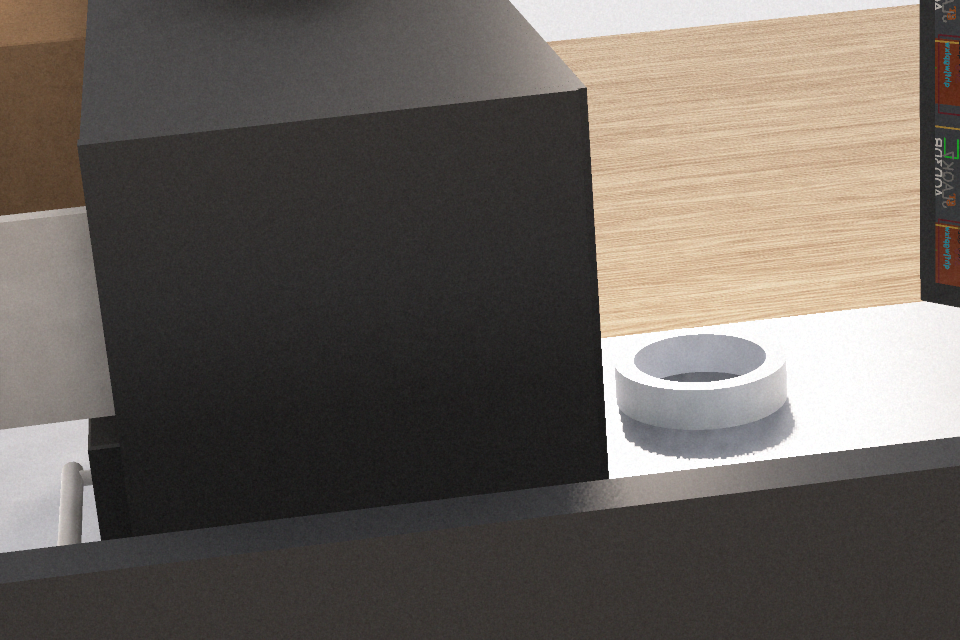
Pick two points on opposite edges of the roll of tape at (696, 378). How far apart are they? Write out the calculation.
Real size: about 9.6 cm
Edge pixels: (615, 378), (786, 378)
Size in the image = 786 - 615 = 171 px
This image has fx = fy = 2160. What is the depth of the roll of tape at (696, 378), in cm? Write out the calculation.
Distance = focal length * real size / size in the image = 2160 * 9.6 / 171 = 121.3 cm
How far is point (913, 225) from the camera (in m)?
4.070
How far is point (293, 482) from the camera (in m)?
0.739
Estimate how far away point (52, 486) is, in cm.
119.4
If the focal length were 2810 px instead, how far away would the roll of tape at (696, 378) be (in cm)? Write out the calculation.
Distance = focal length * real size / size in the image = 2810 * 9.6 / 171 = 157.8 cm
